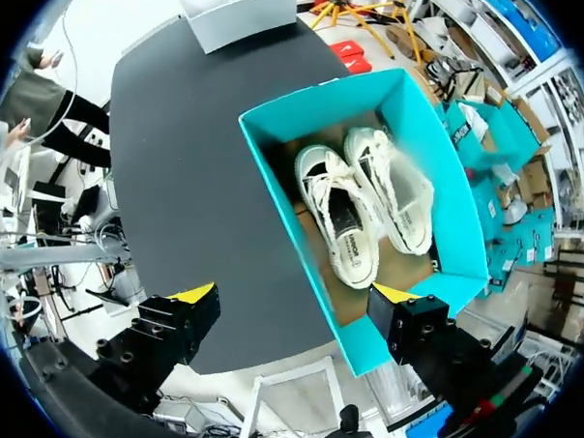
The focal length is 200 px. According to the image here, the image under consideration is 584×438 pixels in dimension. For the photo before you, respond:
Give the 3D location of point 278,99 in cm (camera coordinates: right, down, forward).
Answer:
(-1.7, -15.3, 22.8)

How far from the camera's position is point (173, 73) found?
1.296 ft

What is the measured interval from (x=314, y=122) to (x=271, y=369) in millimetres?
1464

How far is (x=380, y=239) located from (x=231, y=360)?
42.4 cm

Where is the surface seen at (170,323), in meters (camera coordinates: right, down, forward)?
(-0.049, 0.042, 0.064)

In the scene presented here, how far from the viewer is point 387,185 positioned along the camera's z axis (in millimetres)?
287

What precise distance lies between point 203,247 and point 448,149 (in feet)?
1.557

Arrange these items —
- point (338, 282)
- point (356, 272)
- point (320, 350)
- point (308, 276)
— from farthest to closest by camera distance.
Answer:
1. point (320, 350)
2. point (338, 282)
3. point (356, 272)
4. point (308, 276)

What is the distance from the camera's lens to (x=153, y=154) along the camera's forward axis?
15.27 inches

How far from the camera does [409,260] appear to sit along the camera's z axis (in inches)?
14.59

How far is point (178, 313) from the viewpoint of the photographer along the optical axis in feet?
0.223

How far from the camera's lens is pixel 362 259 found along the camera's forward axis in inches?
13.47

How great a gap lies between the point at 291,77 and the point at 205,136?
23.9 centimetres

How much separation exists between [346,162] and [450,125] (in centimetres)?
101.9

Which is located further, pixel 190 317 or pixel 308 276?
pixel 308 276

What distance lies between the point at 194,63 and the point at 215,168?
0.350 m

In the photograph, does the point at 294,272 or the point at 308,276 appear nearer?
the point at 308,276

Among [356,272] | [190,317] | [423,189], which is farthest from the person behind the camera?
[356,272]

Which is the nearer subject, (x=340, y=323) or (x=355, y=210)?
(x=355, y=210)

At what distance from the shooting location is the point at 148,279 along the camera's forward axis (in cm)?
38.0

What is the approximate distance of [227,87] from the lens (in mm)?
393

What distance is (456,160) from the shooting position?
0.747 ft

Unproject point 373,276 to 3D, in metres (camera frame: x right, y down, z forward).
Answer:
(0.143, 0.101, 0.329)
